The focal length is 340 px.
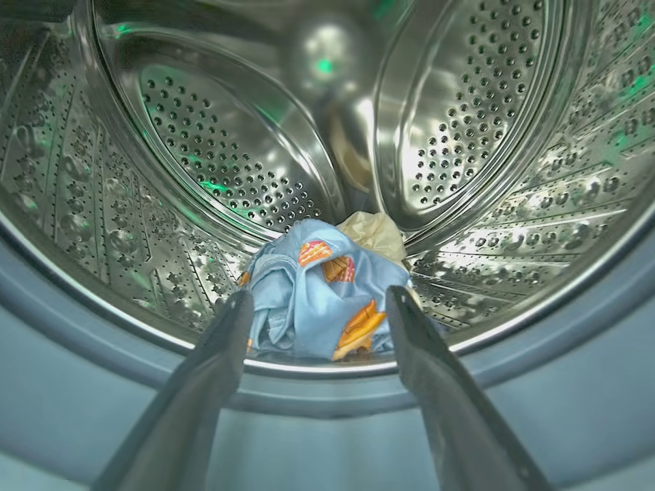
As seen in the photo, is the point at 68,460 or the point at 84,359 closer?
the point at 68,460

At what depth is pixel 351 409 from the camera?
0.160 meters

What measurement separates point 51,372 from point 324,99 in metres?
0.301

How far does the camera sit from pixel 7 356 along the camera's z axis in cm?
11.6

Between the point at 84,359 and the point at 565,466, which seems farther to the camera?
the point at 84,359

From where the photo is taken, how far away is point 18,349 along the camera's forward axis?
12.2 cm

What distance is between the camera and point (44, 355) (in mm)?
128

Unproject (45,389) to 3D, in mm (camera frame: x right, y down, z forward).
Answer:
(-105, 53, 120)

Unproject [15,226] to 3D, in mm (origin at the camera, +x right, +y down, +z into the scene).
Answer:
(-138, -8, 142)

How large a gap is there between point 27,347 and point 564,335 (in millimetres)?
217

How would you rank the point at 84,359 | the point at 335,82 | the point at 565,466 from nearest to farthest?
the point at 565,466
the point at 84,359
the point at 335,82

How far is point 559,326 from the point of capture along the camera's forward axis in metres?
0.142

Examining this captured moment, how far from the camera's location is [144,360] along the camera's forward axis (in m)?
0.159

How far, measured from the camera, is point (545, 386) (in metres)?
0.132

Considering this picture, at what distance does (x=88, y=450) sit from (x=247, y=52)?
324 millimetres

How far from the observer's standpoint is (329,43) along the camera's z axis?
0.985 feet

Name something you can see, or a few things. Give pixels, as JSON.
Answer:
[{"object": "clothes", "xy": [329, 272]}, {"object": "steel drum", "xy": [213, 150]}]

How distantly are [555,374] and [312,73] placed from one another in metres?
0.307
